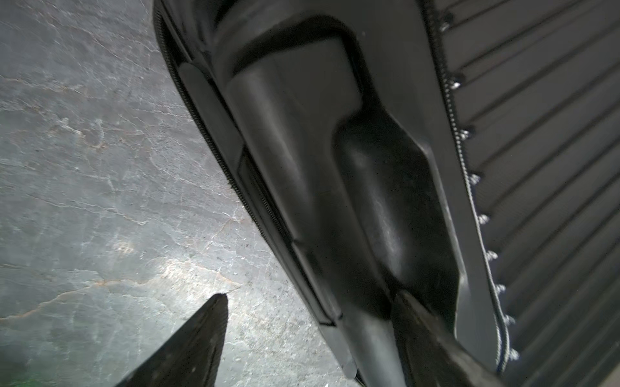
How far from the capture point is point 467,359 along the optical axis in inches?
2.40

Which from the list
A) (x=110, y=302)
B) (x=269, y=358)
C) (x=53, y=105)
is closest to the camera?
(x=53, y=105)

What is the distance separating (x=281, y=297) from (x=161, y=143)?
0.721 feet

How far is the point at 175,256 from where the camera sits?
0.782 ft

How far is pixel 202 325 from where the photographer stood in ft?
0.249

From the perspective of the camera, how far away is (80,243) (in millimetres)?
211

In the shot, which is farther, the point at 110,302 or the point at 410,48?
the point at 110,302

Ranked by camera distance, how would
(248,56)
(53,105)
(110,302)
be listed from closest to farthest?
(248,56) → (53,105) → (110,302)

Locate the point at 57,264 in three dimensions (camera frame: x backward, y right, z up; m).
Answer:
(-0.206, -0.239, -0.069)

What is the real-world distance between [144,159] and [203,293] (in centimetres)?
15.3

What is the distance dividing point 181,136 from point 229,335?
0.741 ft

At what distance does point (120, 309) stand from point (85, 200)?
4.33 inches

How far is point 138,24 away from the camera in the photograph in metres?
0.214

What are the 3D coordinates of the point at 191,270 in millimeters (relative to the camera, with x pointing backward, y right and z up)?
(-244, -132, -88)

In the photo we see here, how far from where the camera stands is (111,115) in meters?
0.212

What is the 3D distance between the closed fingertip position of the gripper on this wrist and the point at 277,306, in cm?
21.1

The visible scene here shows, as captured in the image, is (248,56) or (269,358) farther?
(269,358)

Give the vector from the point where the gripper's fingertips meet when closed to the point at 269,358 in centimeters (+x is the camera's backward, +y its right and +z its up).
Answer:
(-18.5, -5.1, -15.7)

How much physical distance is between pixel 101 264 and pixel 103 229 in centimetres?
3.3

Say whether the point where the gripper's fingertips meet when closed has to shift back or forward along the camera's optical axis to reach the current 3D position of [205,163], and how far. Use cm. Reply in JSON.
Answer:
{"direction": "forward", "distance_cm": 14.8}

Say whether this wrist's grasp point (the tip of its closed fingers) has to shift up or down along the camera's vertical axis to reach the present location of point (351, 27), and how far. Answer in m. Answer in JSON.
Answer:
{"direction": "up", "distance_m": 0.097}

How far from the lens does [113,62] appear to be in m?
0.210

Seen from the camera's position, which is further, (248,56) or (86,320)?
(86,320)

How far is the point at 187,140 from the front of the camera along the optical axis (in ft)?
0.774

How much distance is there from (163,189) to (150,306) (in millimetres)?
119

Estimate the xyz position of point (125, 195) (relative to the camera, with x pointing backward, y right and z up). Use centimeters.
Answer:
(-22.0, -18.7, -0.8)

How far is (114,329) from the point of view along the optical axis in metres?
0.224
